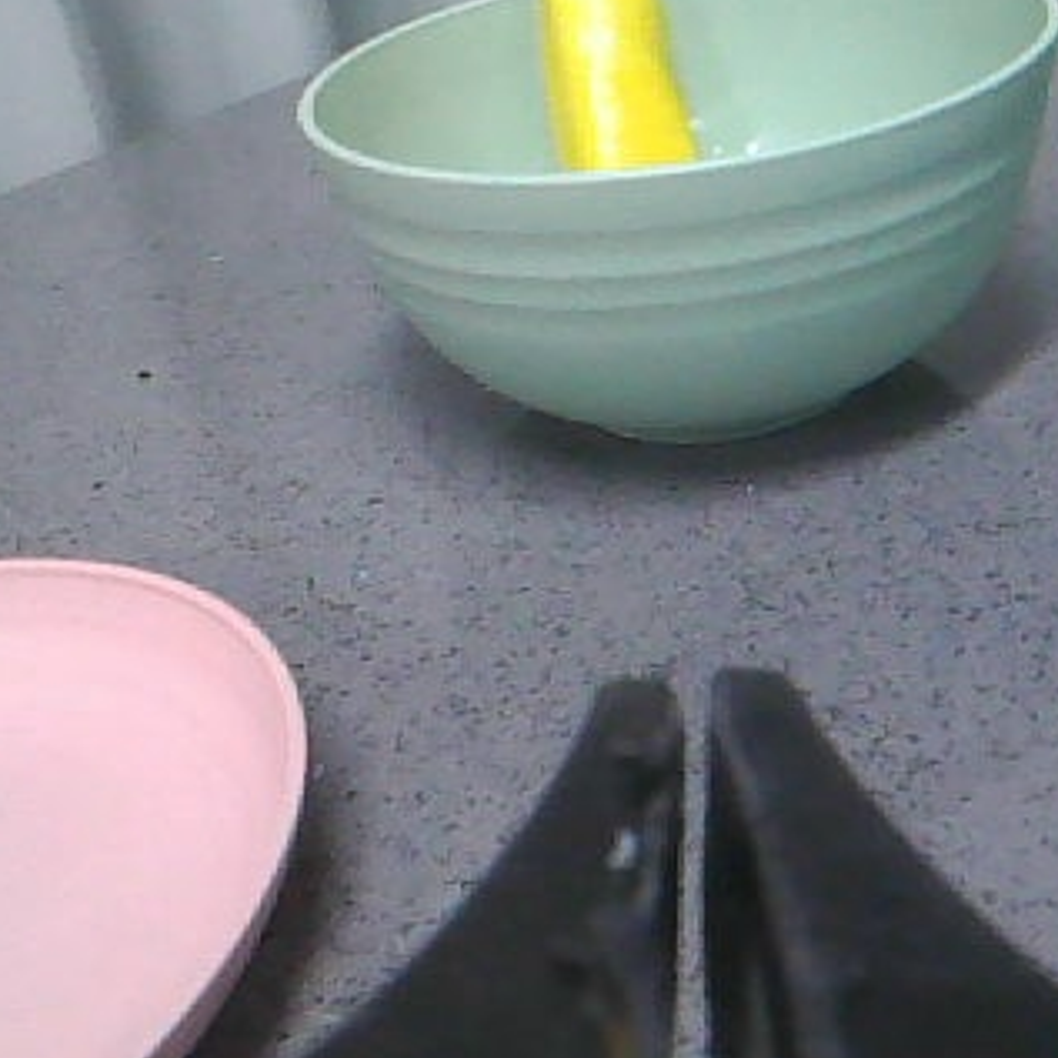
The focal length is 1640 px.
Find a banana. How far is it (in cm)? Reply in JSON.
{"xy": [615, 95], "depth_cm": 46.6}
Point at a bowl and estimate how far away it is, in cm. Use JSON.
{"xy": [702, 302], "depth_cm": 35.8}
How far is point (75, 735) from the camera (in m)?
0.341
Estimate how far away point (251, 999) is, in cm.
28.1
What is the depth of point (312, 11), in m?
0.830
